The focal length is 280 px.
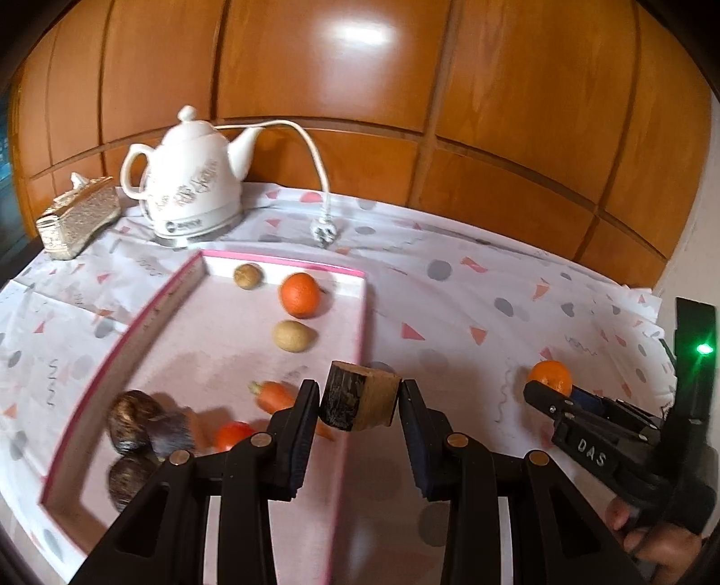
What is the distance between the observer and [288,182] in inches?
17.90

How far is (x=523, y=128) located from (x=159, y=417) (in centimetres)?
56.9

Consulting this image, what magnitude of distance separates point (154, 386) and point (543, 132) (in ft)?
2.010

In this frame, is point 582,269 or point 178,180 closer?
point 178,180

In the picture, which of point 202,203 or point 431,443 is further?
point 202,203

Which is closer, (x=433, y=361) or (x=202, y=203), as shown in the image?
(x=433, y=361)

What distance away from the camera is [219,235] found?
0.357m

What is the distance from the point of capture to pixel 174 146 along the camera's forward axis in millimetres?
266

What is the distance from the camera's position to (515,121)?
34.0cm

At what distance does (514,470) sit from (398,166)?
450 millimetres

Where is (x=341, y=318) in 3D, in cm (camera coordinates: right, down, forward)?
(-1.7, 2.3, 25.2)

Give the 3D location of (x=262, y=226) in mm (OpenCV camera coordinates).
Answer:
(-141, -98, 379)

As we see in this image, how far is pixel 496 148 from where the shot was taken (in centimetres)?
37.7

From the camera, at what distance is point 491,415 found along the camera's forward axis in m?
0.195

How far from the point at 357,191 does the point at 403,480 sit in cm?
43.0

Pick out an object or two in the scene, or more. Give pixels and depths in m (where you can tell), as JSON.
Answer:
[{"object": "dark-barked chunk", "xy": [362, 401], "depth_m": 0.100}, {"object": "pink-rimmed tray", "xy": [358, 315]}, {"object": "carrot", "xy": [274, 396], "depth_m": 0.159}, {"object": "tomato", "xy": [231, 435], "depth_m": 0.126}]

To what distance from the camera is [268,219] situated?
399 millimetres

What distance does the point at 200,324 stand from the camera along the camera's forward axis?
0.720 feet
